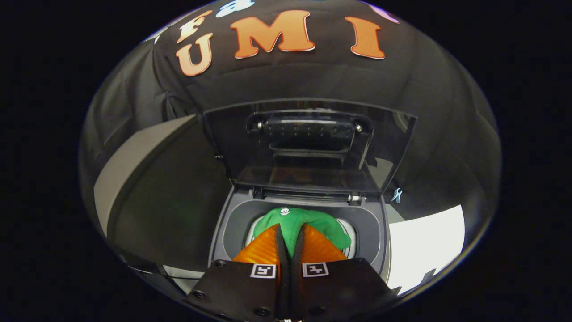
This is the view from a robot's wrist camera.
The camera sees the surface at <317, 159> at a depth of 26.0 cm.
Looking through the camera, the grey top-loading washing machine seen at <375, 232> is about 24.8 cm away.
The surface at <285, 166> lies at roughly 28.5 cm from the camera.
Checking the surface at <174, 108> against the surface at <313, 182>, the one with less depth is the surface at <313, 182>.
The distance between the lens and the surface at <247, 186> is 34.0 cm.
